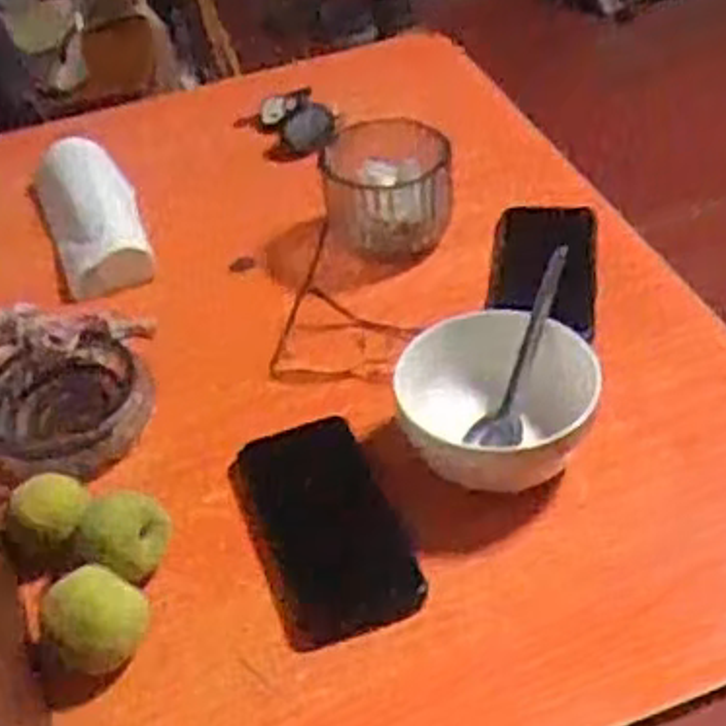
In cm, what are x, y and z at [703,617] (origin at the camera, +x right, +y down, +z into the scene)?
(19.0, 14.2, 63.3)

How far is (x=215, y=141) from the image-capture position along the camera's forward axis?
1.027 metres

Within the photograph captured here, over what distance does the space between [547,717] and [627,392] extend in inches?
9.83

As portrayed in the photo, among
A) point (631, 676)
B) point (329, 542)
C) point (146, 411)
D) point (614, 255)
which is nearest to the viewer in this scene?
point (631, 676)

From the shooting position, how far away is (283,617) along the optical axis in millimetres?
653

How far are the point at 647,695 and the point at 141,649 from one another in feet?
0.904

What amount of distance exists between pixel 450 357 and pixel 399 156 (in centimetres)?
22.1

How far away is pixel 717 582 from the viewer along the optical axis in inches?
25.49

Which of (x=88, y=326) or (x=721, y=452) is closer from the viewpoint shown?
(x=721, y=452)

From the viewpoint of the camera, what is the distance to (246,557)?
26.90 inches

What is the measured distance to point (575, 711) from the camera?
597mm

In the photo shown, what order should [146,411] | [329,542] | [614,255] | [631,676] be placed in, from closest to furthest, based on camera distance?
[631,676], [329,542], [146,411], [614,255]

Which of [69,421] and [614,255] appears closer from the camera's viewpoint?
[69,421]

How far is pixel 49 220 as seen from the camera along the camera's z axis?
3.152 ft

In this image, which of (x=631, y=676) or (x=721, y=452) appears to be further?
(x=721, y=452)

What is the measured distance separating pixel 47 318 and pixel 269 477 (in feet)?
0.697

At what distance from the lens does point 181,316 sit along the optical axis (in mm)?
860

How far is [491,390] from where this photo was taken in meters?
0.769

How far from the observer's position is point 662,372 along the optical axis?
772mm

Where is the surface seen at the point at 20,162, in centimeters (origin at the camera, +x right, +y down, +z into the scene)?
(-30.3, -17.7, 104.8)

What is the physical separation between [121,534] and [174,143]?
18.14 inches

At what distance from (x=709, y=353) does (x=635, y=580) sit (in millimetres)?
199

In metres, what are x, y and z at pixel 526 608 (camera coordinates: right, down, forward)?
(0.092, 0.139, 0.645)
